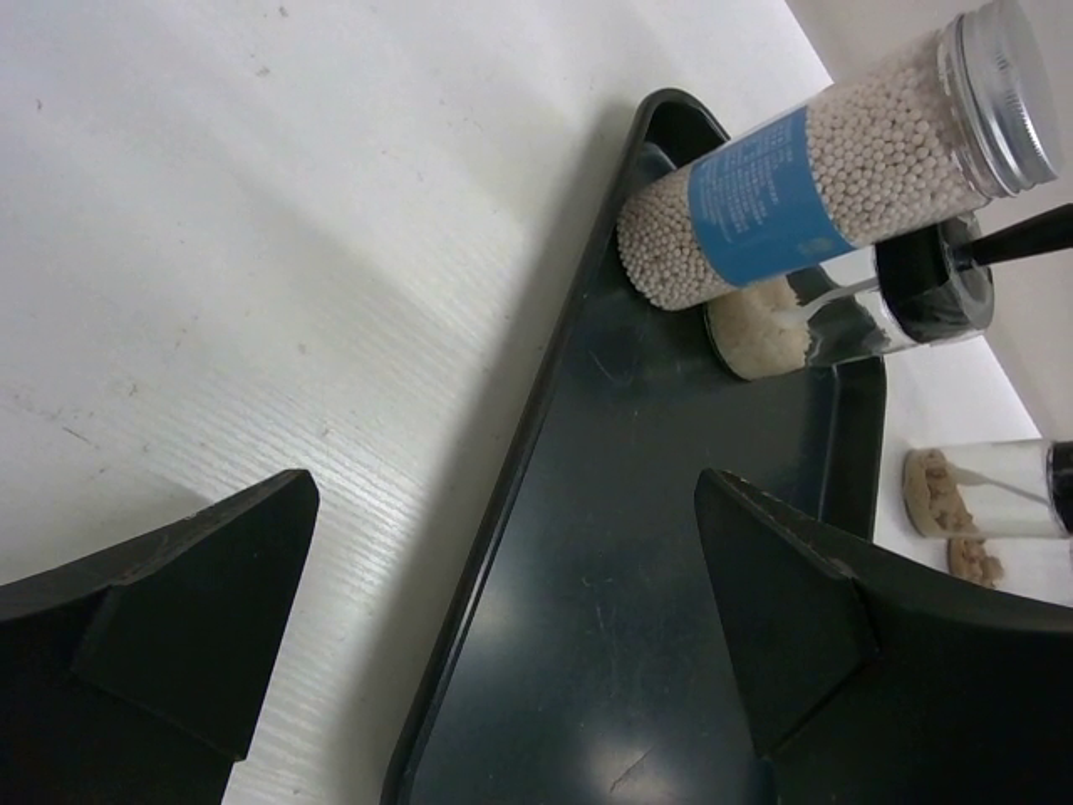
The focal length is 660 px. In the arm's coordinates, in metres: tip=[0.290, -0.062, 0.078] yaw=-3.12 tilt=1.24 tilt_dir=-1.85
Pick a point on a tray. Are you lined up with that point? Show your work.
Tray: pixel (579, 680)
Spot straight below the gripper: (365, 507)
Error right in the picture ≈ 0.089 m
Error up in the picture ≈ -0.058 m
Picture right, in the arm's axes = (cos(yaw), sin(yaw)) = (cos(-3.12), sin(-3.12)) = (-1.000, -0.022)
Picture up, in the arm's axes = (-sin(yaw), cos(yaw)) = (0.022, -1.000)
Move = error right × picture right + error up × picture up = 0.089 × (-1.000, -0.022) + (-0.058) × (0.022, -1.000) = (-0.090, 0.056) m
Goal = tip + move = (0.290, -0.062) + (-0.090, 0.056) = (0.200, -0.006) m
Length of the move = √((-0.090)² + 0.056²) = 0.106 m
Lined up (within 0.02 m)? 0.106 ≥ 0.02, so no
